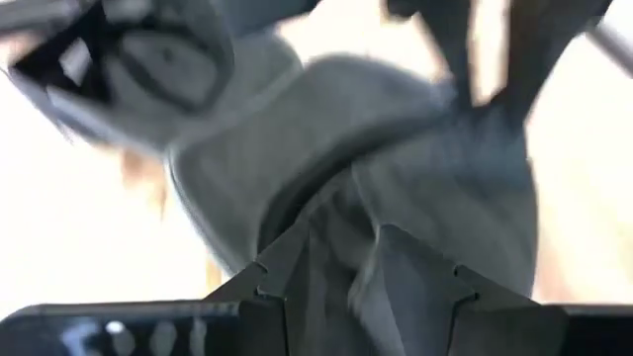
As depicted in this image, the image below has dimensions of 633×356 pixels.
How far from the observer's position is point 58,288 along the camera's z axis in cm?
21.0

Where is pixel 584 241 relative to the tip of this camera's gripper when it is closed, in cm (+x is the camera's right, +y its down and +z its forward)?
(14.4, 1.6, 7.5)

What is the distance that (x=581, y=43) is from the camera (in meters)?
0.272

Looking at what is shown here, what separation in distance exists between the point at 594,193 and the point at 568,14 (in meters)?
0.144

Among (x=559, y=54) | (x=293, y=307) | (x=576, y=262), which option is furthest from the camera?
(x=576, y=262)

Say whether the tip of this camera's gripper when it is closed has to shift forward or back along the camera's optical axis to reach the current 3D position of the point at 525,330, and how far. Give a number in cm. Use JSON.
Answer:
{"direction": "back", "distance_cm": 6.6}

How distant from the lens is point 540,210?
0.198 metres

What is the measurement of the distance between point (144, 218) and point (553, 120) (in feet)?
1.010

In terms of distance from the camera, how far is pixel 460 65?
0.122 meters

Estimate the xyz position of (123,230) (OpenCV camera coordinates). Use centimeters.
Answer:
(-14.1, 3.6, 22.8)

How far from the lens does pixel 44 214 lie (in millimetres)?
245

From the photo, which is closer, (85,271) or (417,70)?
(85,271)

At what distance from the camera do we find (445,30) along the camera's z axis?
4.33 inches

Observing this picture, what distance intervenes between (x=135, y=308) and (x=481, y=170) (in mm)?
205

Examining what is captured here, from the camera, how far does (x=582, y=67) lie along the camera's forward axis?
0.257 meters

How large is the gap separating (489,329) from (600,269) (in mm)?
181

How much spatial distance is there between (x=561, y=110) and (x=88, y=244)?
359 mm

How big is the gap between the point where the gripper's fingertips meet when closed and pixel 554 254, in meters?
0.147

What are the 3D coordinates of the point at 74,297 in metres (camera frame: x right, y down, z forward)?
(-0.159, 0.075, 0.205)

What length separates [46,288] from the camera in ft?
0.693

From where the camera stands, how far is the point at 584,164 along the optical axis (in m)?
0.211

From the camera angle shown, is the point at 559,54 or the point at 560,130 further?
the point at 560,130

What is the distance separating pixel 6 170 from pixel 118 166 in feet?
0.347

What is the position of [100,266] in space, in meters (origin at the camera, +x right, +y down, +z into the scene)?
(-0.148, 0.058, 0.215)

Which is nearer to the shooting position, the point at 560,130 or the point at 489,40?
the point at 560,130

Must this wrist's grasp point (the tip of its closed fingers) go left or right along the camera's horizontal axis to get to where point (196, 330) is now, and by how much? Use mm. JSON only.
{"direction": "left", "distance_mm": 24}

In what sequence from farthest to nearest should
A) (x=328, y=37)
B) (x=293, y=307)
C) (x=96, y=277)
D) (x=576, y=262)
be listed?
(x=328, y=37)
(x=96, y=277)
(x=576, y=262)
(x=293, y=307)
